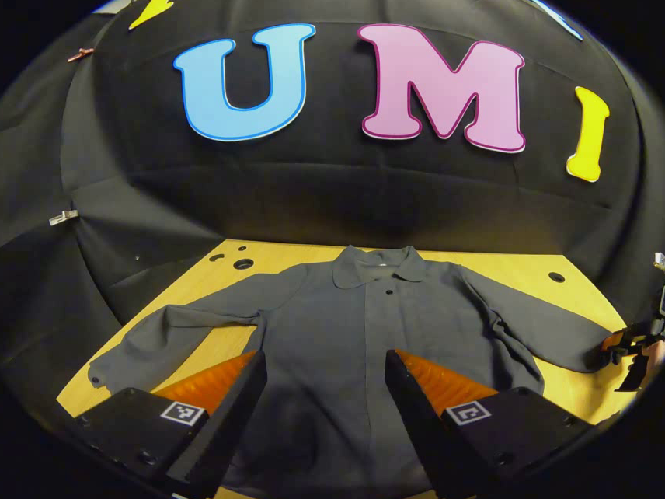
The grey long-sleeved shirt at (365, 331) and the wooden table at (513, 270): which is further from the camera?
The wooden table is more distant.
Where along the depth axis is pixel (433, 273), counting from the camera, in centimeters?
Maybe 50.7 cm.
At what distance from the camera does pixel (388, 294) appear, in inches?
Around 18.4 in.
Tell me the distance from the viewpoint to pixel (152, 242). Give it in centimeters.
Pixel (152, 242) sits about 64.4 cm away.
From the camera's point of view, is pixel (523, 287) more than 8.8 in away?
Yep.
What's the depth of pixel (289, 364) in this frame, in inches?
Estimated at 12.7 in.
